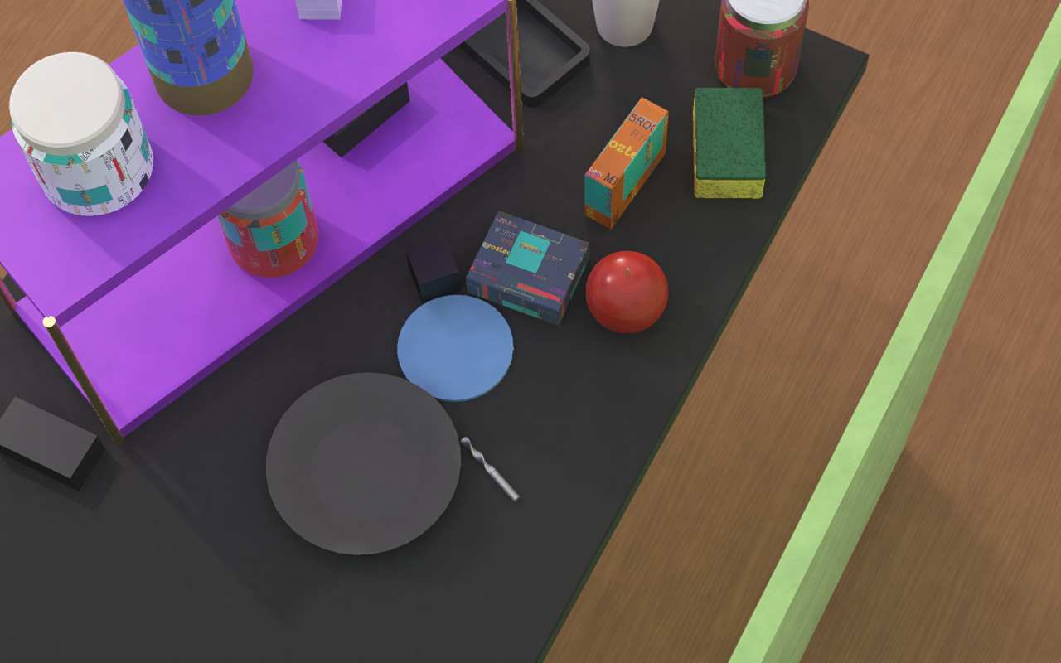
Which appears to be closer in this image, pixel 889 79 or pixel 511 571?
pixel 511 571

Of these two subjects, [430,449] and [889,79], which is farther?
[889,79]

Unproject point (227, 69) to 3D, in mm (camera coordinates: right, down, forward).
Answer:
(-222, -192, 1379)

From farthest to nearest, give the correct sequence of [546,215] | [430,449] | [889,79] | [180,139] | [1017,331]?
[889,79]
[1017,331]
[546,215]
[430,449]
[180,139]

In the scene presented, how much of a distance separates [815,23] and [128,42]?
0.968 meters

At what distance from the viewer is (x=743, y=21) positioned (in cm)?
157.9

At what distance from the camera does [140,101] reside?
1.421 meters

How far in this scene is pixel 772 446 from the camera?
7.775 feet

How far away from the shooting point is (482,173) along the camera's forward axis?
5.401 ft

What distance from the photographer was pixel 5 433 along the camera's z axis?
4.987 feet

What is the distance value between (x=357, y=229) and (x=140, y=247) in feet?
0.911

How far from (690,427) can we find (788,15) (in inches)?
35.43

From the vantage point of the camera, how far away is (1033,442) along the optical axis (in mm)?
2363

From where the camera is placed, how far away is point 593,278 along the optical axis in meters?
1.544

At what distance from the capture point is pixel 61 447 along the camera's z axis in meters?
1.514

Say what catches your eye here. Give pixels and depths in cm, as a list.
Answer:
- jar [80, 133]: 129.4 cm
- coaster [455, 348]: 157.1 cm

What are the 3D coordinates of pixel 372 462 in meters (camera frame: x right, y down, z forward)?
(-0.128, 0.106, 1.529)

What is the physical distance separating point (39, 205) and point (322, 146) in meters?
0.323
